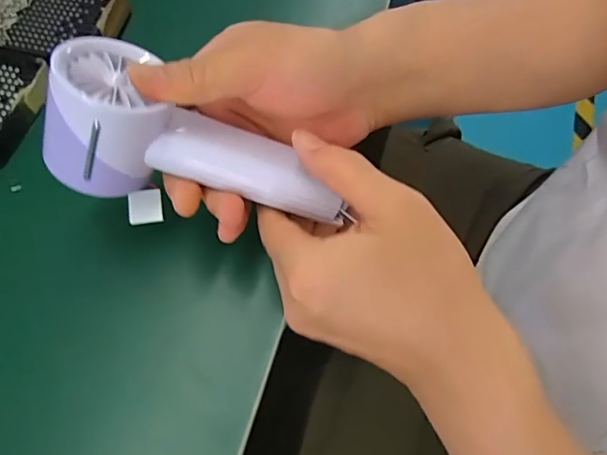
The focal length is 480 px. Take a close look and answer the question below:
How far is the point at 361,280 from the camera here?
0.23 metres

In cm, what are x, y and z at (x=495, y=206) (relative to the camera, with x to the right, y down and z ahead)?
(18.4, -2.1, 49.9)

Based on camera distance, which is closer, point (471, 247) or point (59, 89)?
point (59, 89)

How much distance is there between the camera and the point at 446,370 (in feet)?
0.77

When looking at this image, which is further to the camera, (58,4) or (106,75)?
(58,4)

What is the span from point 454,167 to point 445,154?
0.02 m

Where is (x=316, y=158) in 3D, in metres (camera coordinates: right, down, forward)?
(0.006, -0.035, 0.247)

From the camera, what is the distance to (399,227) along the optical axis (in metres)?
0.23

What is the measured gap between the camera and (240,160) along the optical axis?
262mm

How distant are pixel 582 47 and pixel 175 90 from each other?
26.6 cm

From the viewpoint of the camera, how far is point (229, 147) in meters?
0.26

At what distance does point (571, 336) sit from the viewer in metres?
0.33

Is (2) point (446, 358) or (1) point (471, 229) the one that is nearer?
(2) point (446, 358)

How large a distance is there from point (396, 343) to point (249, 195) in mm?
107

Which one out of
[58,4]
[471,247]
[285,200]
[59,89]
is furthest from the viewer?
[471,247]

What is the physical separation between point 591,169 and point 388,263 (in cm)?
23.0

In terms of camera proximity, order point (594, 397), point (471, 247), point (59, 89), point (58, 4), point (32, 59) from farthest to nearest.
point (471, 247)
point (58, 4)
point (32, 59)
point (594, 397)
point (59, 89)

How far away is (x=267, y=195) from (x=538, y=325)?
0.21 metres

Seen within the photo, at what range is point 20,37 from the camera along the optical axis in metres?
0.37

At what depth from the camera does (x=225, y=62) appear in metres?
0.24

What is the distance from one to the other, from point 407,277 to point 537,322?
0.17 metres

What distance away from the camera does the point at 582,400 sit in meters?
0.33

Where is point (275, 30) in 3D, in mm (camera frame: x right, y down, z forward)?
(-15, -104, 251)
